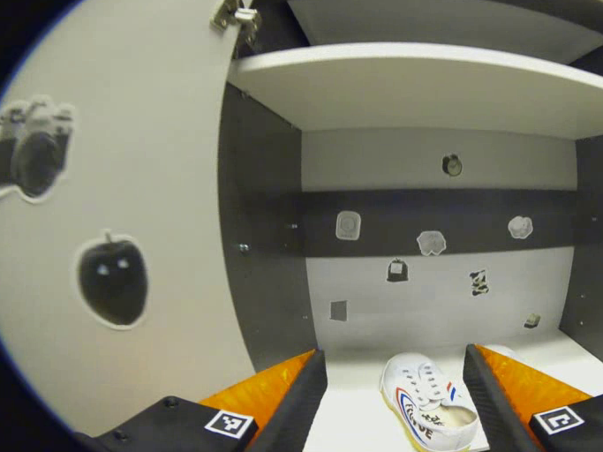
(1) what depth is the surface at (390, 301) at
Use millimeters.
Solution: 462 mm
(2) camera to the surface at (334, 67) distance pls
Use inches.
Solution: 8.2 in
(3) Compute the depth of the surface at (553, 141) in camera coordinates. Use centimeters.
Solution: 32.5 cm
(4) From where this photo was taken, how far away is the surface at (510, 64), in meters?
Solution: 0.151 m
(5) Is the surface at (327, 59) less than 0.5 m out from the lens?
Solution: yes
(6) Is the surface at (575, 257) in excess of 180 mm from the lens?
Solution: yes
